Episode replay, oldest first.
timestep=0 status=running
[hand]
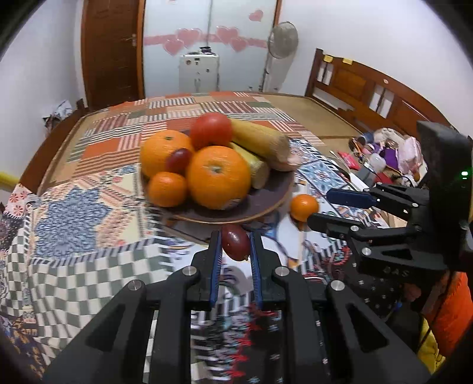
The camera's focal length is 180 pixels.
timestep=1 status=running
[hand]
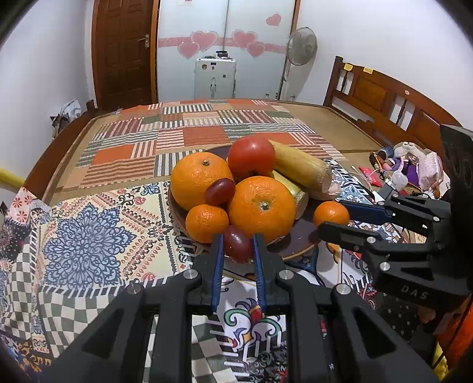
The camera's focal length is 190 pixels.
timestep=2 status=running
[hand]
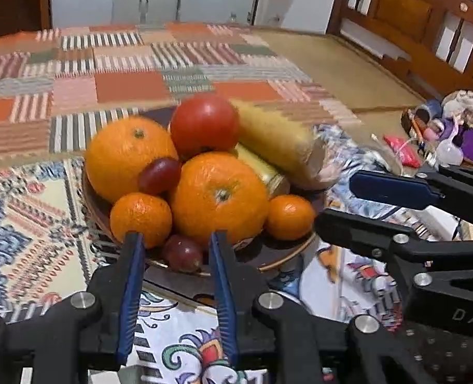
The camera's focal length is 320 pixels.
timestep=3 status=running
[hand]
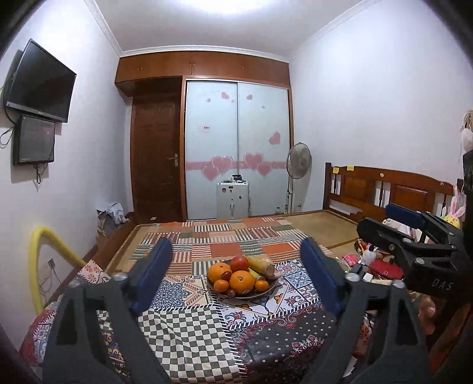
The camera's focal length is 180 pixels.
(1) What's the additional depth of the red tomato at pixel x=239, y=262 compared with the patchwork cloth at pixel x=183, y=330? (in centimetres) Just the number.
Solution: 16.6
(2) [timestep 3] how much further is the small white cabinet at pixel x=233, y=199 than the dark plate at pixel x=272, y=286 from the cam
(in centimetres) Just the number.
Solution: 163.9
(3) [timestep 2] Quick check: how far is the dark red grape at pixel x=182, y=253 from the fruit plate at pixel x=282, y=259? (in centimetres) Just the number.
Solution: 6.5
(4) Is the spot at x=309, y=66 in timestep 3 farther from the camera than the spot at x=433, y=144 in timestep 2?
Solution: Yes
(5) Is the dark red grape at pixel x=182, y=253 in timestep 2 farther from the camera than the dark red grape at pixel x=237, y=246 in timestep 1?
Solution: Yes
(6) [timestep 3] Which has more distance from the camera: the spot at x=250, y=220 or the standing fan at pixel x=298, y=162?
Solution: standing fan at pixel x=298, y=162
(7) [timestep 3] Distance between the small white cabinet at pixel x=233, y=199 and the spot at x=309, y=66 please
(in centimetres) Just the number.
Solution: 199.2
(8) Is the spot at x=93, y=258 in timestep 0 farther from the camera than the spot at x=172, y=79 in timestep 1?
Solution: No
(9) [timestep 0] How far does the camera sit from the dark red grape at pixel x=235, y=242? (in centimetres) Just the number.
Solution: 11.2
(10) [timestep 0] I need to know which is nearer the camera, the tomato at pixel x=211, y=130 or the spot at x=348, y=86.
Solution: tomato at pixel x=211, y=130
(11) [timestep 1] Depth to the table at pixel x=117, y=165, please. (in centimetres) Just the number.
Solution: 55.8
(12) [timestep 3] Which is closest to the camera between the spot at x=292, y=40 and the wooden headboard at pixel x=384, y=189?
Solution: wooden headboard at pixel x=384, y=189
